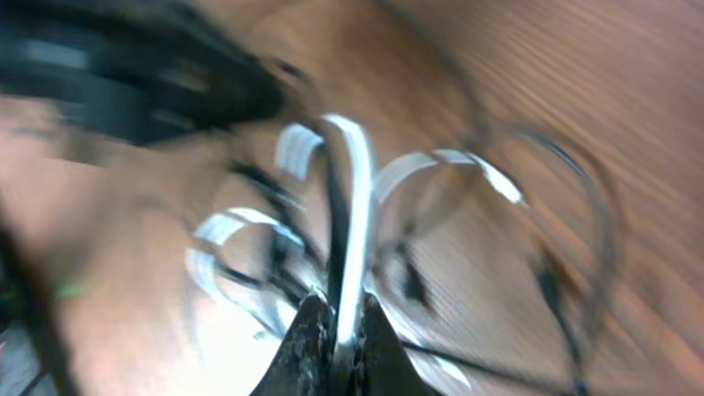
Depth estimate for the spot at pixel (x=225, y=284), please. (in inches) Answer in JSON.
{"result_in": 15}
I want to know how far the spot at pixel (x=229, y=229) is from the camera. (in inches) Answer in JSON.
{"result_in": 15}
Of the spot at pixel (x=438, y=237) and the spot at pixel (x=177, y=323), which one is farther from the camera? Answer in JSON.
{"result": "spot at pixel (x=177, y=323)"}
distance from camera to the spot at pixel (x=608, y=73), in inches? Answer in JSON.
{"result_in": 12}
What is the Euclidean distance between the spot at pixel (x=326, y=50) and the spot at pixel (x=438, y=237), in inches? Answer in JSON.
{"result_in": 8}
